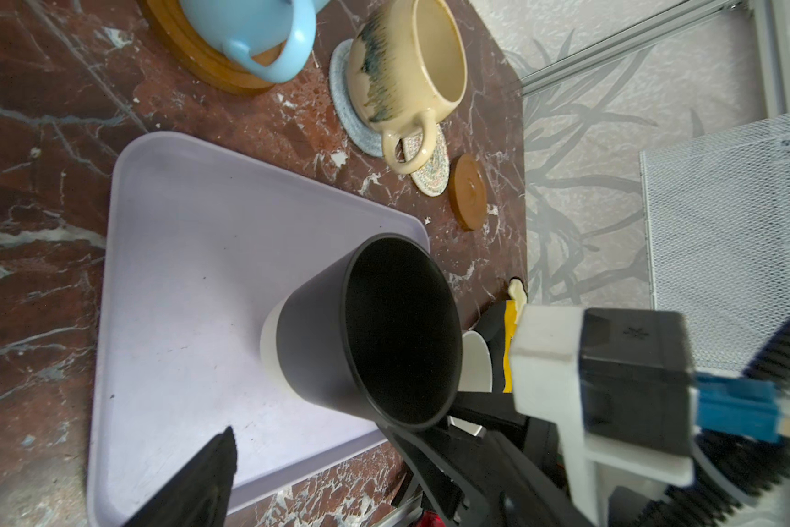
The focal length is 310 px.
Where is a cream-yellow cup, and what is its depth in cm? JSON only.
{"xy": [406, 62], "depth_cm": 23.9}
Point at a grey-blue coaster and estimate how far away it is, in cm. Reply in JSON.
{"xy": [364, 136], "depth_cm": 31.9}
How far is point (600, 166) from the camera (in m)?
0.674
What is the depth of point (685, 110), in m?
0.586
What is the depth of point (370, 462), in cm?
30.9
